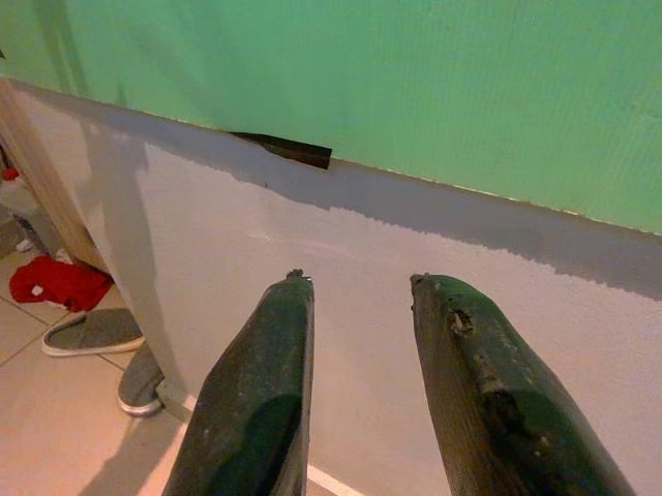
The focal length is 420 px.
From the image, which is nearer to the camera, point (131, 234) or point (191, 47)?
point (191, 47)

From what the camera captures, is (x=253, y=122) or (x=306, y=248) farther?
(x=306, y=248)

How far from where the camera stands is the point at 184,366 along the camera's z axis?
26.37 inches

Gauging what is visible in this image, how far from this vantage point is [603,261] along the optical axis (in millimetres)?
215

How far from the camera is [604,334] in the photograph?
0.24 m

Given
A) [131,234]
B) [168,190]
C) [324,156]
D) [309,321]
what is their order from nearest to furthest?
[309,321], [324,156], [168,190], [131,234]

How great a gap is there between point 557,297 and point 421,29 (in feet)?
0.55

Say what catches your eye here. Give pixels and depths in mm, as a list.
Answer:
- red cloth (57, 281): 982 mm

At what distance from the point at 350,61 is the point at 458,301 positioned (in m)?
0.17

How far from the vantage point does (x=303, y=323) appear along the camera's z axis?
75mm

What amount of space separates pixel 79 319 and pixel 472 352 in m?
1.06

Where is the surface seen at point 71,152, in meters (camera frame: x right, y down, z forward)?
(-0.277, -0.100, 0.440)

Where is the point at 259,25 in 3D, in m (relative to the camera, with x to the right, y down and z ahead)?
(-0.039, -0.120, 0.222)

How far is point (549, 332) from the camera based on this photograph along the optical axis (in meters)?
0.26

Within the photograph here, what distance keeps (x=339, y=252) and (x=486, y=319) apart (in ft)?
0.80

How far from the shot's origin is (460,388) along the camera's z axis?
68 millimetres

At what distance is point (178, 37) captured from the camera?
10.05 inches

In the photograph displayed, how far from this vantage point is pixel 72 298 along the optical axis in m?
0.96
